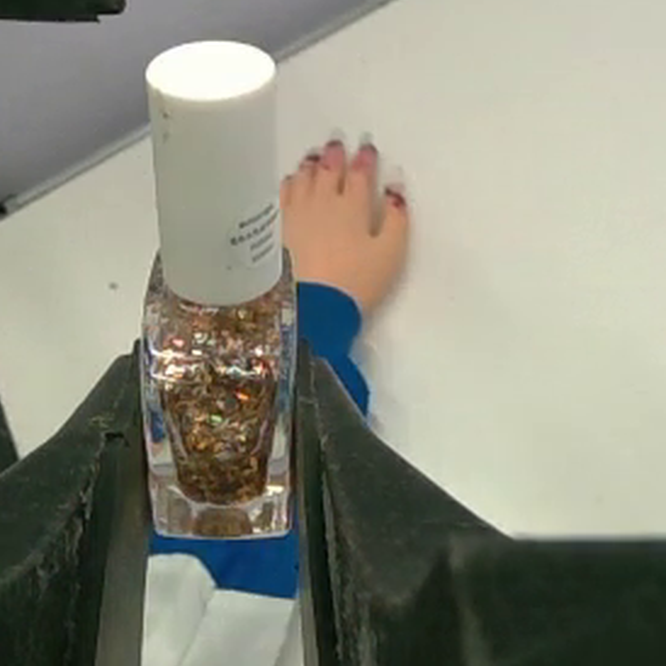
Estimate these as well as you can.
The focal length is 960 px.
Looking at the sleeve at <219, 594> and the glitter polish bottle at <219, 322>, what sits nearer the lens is the glitter polish bottle.
